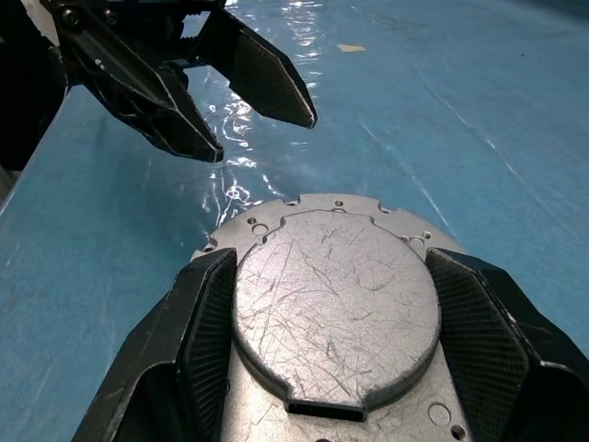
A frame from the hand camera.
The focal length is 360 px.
foreground pick, the spot at pixel (x=512, y=293) vs the spot at pixel (x=101, y=97): the spot at pixel (x=512, y=293)
camera range to the lid near (x=335, y=308): 85 mm
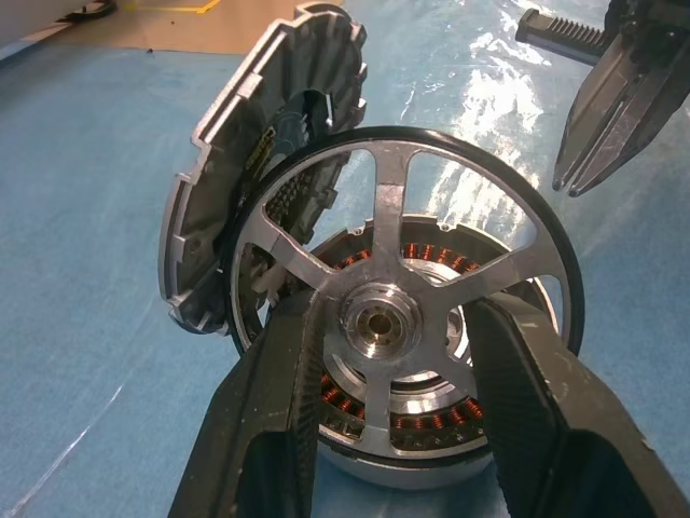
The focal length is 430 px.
foreground pick, the spot at pixel (x=667, y=416) vs the spot at pixel (x=482, y=245): the spot at pixel (x=482, y=245)
camera range to the spoked rotor near (x=390, y=204): 87 mm
